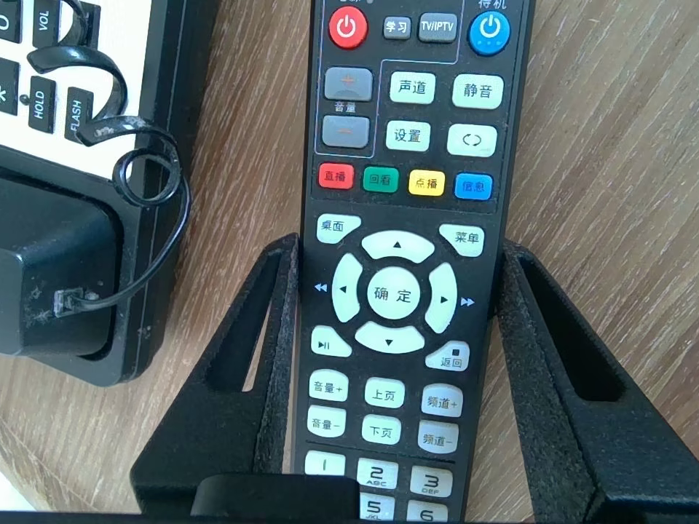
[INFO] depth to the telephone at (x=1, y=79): 143 mm
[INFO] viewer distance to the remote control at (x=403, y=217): 116 mm
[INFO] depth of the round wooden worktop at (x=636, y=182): 127 mm
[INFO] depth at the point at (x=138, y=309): 157 mm
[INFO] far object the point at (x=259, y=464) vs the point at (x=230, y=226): The point at (x=230, y=226)
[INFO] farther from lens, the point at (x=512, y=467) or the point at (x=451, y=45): The point at (x=512, y=467)
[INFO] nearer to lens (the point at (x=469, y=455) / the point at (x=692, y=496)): The point at (x=692, y=496)
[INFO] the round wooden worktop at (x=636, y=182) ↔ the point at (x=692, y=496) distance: 90 mm
